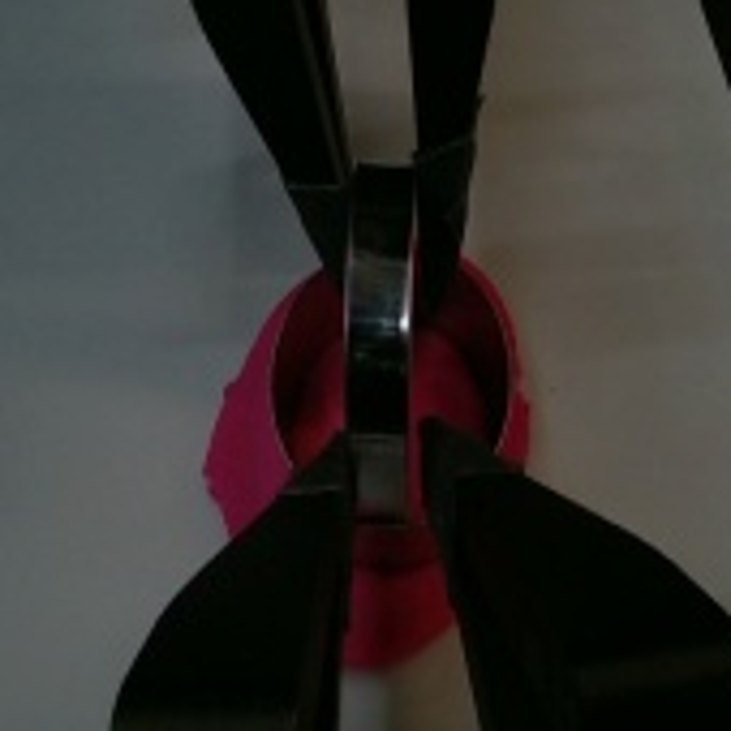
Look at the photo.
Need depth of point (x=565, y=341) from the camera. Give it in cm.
18.1

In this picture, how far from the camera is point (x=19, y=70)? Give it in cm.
21.8

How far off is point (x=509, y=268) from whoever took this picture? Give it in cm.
18.8

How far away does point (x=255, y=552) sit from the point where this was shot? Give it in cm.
10.6

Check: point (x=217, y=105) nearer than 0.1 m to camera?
no

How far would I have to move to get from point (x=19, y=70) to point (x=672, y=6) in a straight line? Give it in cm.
20.9

